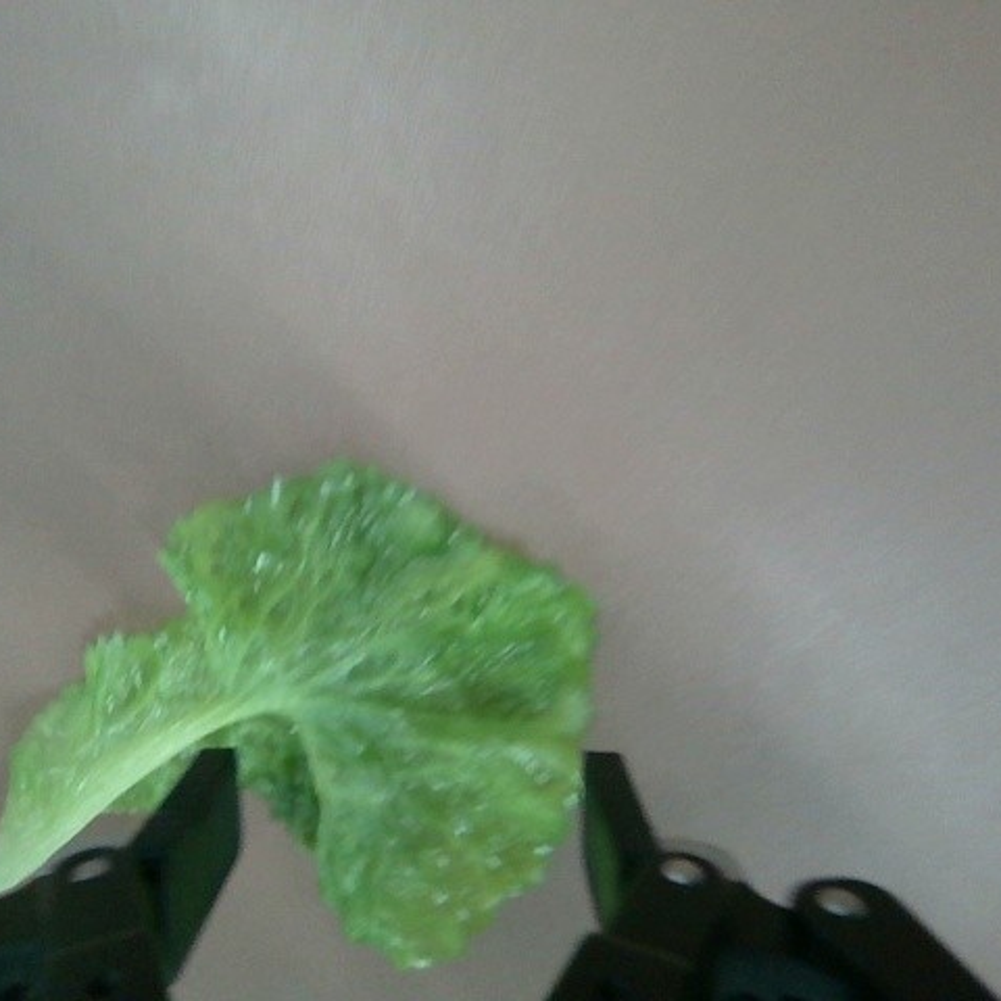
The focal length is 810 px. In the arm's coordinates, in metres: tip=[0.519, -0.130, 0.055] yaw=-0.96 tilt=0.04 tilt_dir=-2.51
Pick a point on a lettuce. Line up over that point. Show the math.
Lettuce: pixel (384, 662)
Spot straight below the gripper: (419, 726)
Gap right in the image ≈ -0.009 m
Gap up in the image ≈ 0.016 m
Image right, in the arm's axes = (cos(yaw), sin(yaw)) = (cos(-0.96), sin(-0.96)) = (0.574, -0.819)
Image up, in the arm's axes = (-sin(yaw), cos(yaw)) = (0.819, 0.574)
Move = gap right × image right + gap up × image up = -0.009 × (0.574, -0.819) + 0.016 × (0.819, 0.574) = (0.008, 0.017) m
New position = tip + move = (0.519, -0.130) + (0.008, 0.017) = (0.527, -0.113) m
Distance to move = √(0.008² + 0.017²) = 0.019 m
Lined up before the move (within 0.02 m)? 0.019 < 0.02, so yes
